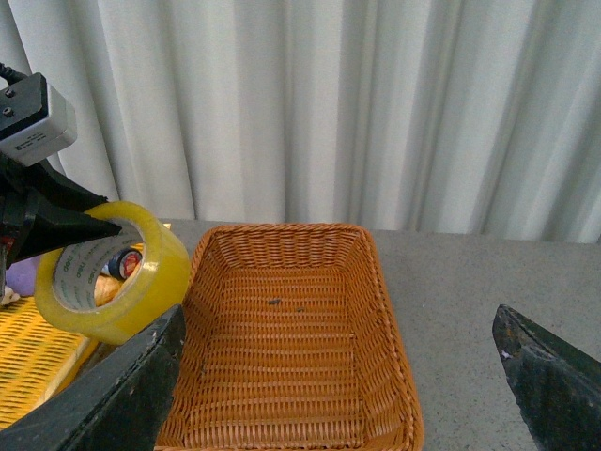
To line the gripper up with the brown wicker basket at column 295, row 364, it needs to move 1.5 cm to the left.
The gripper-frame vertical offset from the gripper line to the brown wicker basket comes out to 26.4 cm down.
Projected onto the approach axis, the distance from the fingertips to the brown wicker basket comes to 20.6 cm.
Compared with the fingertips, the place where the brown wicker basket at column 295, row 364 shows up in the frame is lower.
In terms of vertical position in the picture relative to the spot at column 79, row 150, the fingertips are further down.
